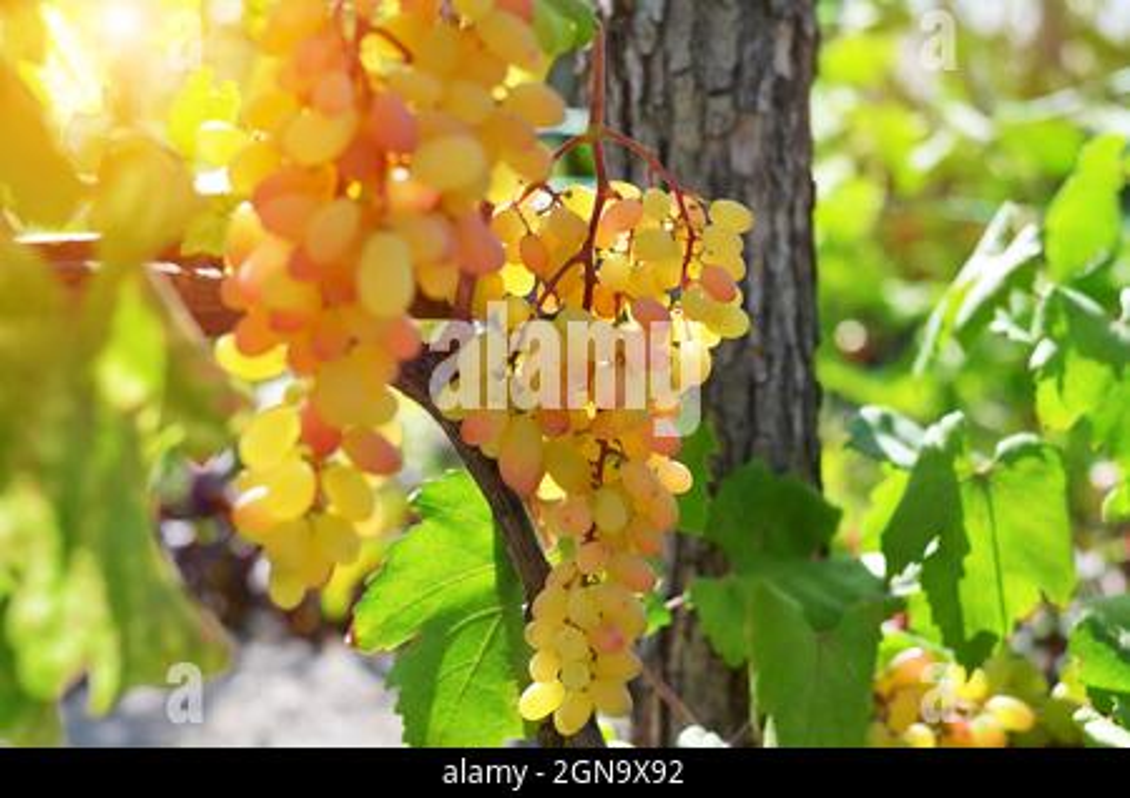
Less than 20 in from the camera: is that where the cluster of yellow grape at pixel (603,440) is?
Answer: No
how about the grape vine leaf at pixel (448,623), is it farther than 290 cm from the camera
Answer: No
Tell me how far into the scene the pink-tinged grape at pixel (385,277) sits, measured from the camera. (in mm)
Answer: That's 792 mm.
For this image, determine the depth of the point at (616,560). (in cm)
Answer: Somewhere near 98.8 cm.
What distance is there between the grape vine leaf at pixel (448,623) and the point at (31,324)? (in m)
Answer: About 0.448 m.
